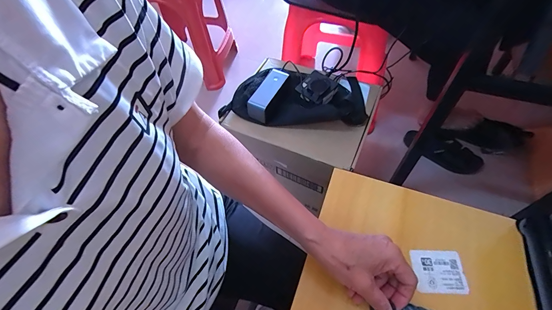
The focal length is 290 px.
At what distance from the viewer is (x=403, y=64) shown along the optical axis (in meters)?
1.078

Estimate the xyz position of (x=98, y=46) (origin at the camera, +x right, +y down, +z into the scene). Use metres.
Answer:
(-0.117, -0.072, 0.190)

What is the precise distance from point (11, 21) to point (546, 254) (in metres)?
0.516

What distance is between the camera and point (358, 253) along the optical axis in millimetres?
304

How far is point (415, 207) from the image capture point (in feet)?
1.306

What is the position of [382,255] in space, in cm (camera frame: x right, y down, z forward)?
(11.1, 10.5, 30.2)

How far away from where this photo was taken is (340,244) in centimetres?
30.8

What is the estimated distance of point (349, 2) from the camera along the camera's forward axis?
42.13 inches

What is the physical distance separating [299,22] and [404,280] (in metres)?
0.820

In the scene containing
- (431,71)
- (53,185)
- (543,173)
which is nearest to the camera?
(53,185)

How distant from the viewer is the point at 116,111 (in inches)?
8.15

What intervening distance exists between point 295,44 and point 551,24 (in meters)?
0.638

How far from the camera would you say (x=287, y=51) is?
3.282 feet

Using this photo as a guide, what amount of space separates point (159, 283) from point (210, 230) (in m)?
0.119

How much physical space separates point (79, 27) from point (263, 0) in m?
1.941

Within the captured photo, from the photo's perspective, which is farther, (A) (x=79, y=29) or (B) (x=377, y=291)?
(B) (x=377, y=291)

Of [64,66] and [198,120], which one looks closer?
[64,66]

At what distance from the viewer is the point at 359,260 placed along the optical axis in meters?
0.301

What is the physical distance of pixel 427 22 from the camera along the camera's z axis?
840mm

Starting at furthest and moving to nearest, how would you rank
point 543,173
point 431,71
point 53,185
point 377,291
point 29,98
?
point 543,173 → point 431,71 → point 377,291 → point 53,185 → point 29,98

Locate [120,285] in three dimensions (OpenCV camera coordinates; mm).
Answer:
(-126, 106, 235)

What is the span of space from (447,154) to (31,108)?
111.9 centimetres

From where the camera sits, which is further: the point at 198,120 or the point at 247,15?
the point at 247,15
